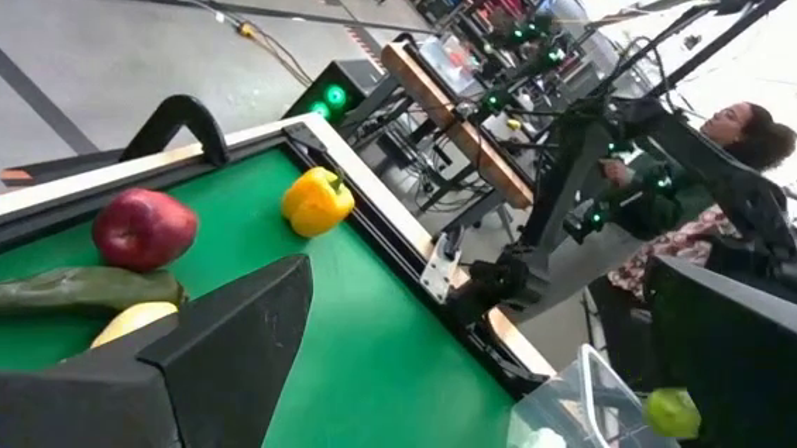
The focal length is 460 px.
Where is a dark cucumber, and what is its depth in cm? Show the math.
Position in the image: (72, 290)
Opposite edges: (85, 266), (86, 307)
Span in the image = √((86 - 85)² + (307 - 266)²) = 41 px
Real span ≈ 3.0 cm
Distance = focal length × real span / span in the image = 460 × 3.0 / 41 = 33.7 cm
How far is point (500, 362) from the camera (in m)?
0.69
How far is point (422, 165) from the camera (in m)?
2.84
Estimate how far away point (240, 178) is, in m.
0.56
